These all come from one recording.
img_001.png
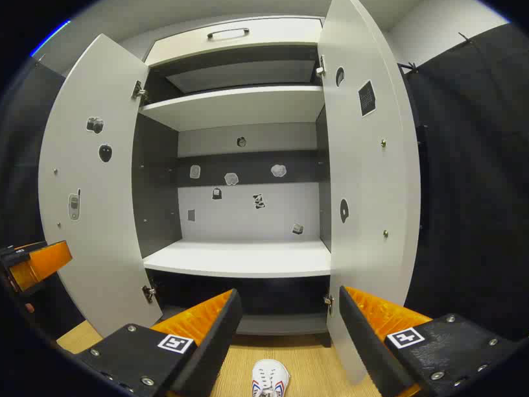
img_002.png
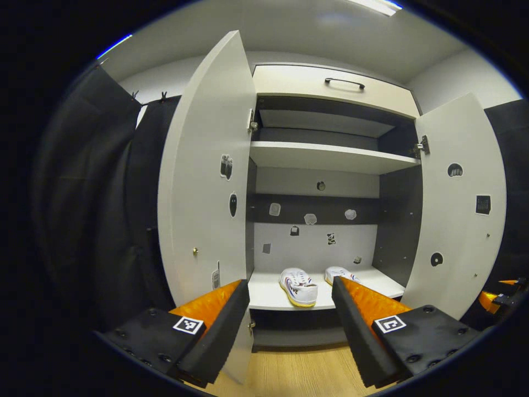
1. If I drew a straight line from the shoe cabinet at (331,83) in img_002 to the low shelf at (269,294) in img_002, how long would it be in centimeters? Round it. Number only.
72
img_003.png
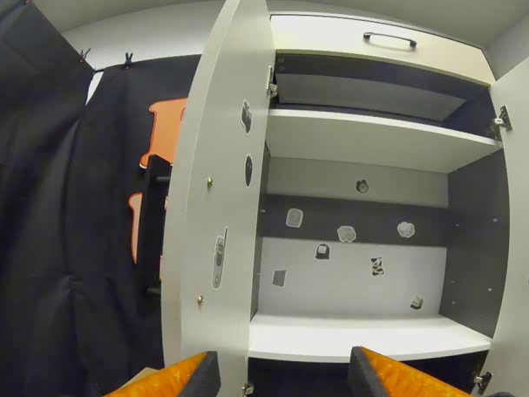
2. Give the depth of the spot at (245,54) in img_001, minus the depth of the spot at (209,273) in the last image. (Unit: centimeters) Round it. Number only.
26
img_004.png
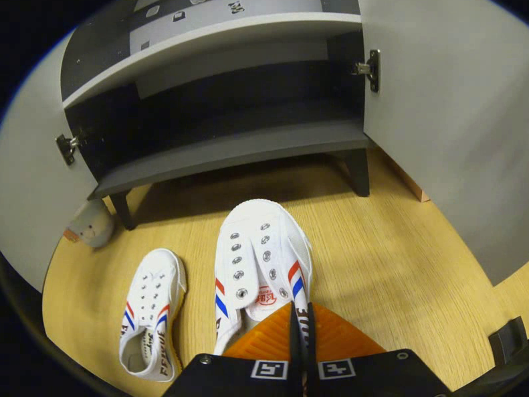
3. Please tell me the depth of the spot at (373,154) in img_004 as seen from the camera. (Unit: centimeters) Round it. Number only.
45
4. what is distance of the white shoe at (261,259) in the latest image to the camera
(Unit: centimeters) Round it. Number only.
16
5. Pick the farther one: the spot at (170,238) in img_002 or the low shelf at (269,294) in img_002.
low shelf at (269,294) in img_002
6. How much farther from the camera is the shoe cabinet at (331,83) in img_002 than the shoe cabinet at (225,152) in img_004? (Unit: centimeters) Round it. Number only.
8
